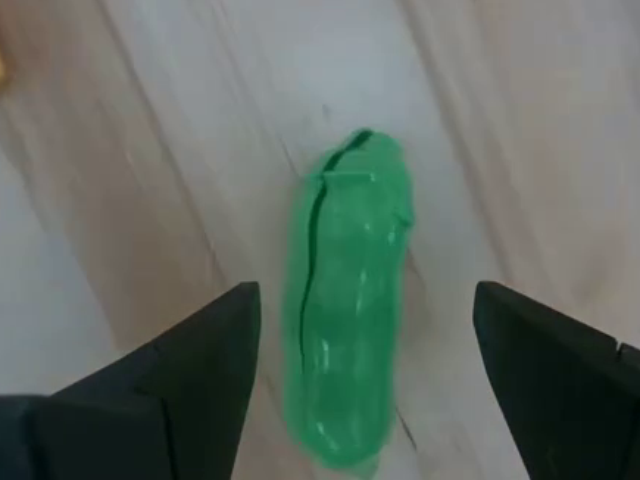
Prompt: Shift needed to aim at the pod at (345, 304), excluding any forward motion, in centimeters? Digits only. Positive means right and up.
Response: [-0.5, -0.1]

